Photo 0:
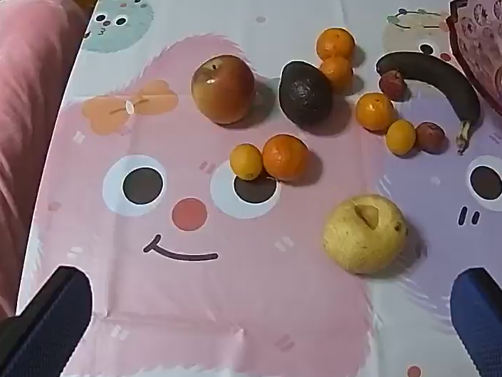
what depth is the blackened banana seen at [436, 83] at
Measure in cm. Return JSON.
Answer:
{"estimate_cm": 48.2}
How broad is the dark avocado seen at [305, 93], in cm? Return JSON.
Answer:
{"estimate_cm": 5.6}
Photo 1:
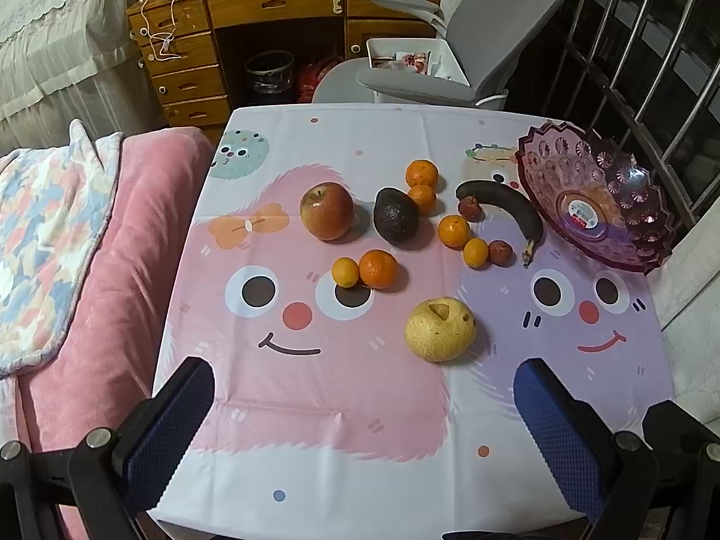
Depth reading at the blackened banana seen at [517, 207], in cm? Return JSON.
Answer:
{"estimate_cm": 46.1}
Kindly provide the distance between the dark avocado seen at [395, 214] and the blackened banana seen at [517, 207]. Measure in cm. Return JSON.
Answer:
{"estimate_cm": 18.0}
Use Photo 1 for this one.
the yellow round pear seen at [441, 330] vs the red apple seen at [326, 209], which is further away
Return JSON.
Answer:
{"estimate": "red apple"}
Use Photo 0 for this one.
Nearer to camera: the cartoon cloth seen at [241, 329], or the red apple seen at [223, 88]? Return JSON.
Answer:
{"estimate": "cartoon cloth"}
